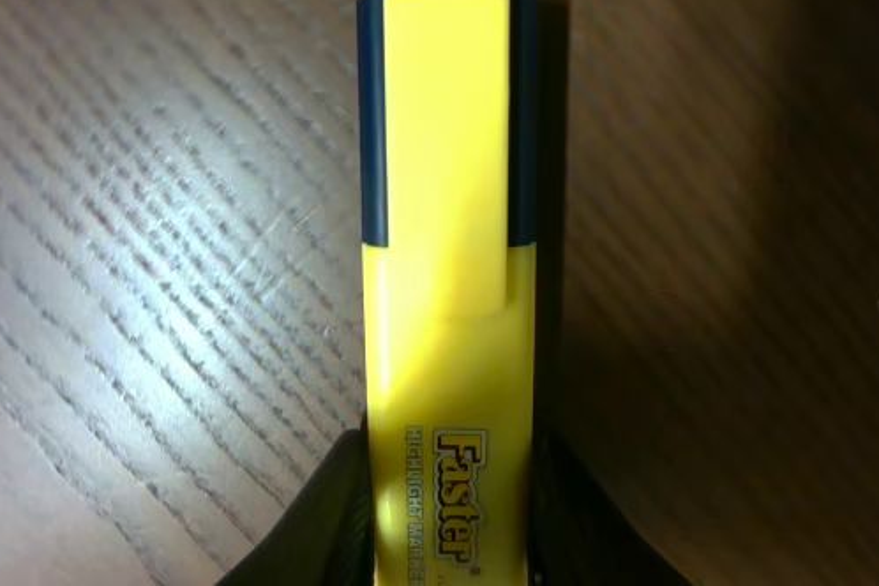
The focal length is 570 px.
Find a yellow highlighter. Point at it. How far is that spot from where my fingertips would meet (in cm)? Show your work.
Where the fingertips would meet: pixel (445, 476), depth ≈ 9.5 cm
Yellow highlighter: pixel (445, 30), depth ≈ 7.0 cm
Ahead = object depth - fingertip depth = 7.0 - 9.5 = -2.5 cm
Right of the fingertips ≈ 0.0 cm
Down from the fingertips ≈ -6.4 cm
Total distance = √(ahead² + right² + down²) = √((-2.5)² + 0.0² + (-6.4)²) = 6.9 cm
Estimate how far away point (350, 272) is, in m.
0.09
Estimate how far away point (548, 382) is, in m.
0.10
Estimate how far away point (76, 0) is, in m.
0.09
